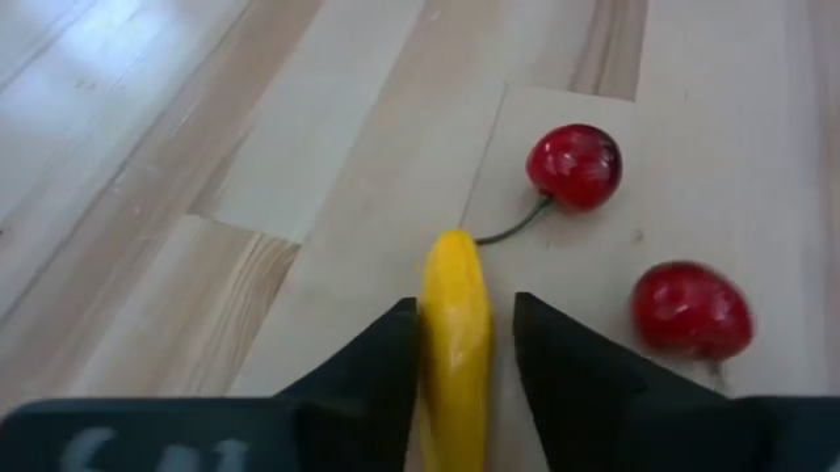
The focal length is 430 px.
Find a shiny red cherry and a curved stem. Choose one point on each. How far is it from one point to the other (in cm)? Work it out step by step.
Shiny red cherry: pixel (572, 168), depth ≈ 11.2 cm
Curved stem: pixel (544, 202), depth ≈ 12.3 cm
Offset across the image ≈ 0.9 cm
Depth offset = 12.3 - 11.2 = 1.1 cm
Total distance = √(offset across the image² + depth offset²) = √(0.9² + 1.1²) = 1.4 cm
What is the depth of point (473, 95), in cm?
14.8
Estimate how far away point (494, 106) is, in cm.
14.5
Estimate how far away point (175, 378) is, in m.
0.111
